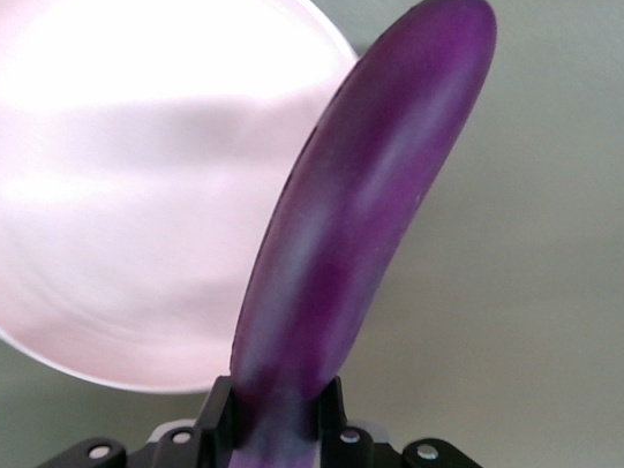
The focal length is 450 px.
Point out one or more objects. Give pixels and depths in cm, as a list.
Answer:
- pink plate [106,183]: 19.1 cm
- eggplant [359,229]: 11.4 cm

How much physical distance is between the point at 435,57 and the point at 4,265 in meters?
0.19

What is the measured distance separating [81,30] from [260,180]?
9.1cm

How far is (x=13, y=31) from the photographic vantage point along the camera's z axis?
0.16 metres

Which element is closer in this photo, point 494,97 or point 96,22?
point 96,22

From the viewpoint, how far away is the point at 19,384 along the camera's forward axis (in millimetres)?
226

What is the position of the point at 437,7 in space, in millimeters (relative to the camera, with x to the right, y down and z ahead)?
(31, -56, 111)

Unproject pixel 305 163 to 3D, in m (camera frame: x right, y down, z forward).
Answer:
(-0.002, -0.019, 0.119)

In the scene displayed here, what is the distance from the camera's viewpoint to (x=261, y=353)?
0.417 feet

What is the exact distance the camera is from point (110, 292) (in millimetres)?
208

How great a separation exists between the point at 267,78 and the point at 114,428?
0.664 feet

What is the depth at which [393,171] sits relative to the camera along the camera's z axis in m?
0.11

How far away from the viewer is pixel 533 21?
0.21 meters

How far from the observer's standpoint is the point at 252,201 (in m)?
0.20

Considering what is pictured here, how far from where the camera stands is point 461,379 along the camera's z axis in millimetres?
268

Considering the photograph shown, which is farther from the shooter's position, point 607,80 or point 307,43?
point 607,80

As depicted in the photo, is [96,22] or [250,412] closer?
[250,412]

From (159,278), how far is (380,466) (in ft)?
0.45
